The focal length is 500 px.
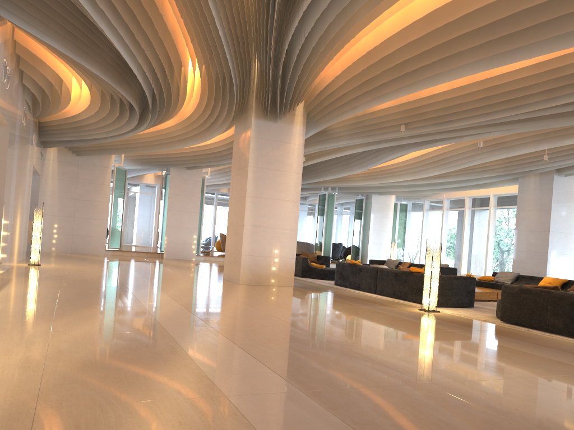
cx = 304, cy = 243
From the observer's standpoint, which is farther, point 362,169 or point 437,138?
point 362,169

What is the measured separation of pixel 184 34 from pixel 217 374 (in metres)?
6.13

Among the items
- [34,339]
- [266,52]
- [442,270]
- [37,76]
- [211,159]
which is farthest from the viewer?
[211,159]

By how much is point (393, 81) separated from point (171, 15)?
359 cm

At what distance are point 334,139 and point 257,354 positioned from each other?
9.06 m

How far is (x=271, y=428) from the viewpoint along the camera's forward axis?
252 cm

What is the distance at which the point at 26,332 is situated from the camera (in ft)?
14.0

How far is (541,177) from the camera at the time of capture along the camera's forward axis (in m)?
14.7

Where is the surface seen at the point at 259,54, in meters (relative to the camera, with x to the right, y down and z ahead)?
(-0.72, -3.06, 8.02)

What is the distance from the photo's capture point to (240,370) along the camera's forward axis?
3.57 m

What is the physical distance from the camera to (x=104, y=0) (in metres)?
6.01

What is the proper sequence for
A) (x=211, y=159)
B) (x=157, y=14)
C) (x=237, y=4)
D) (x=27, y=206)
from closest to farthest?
(x=237, y=4)
(x=157, y=14)
(x=27, y=206)
(x=211, y=159)

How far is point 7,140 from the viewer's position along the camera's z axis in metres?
8.62

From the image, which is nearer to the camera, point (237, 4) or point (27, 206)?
point (237, 4)

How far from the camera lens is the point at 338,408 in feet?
9.53

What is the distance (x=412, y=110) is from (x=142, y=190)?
63.1 ft

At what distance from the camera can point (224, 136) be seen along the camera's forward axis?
14828mm

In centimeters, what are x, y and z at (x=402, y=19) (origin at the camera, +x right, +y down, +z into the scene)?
(131, -300, 663)

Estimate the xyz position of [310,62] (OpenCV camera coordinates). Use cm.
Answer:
(10, -289, 793)

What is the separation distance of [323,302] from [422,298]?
1.64m

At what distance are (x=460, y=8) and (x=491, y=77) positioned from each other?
265 centimetres

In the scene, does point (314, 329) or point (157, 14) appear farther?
point (157, 14)

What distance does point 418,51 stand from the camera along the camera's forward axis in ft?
23.0
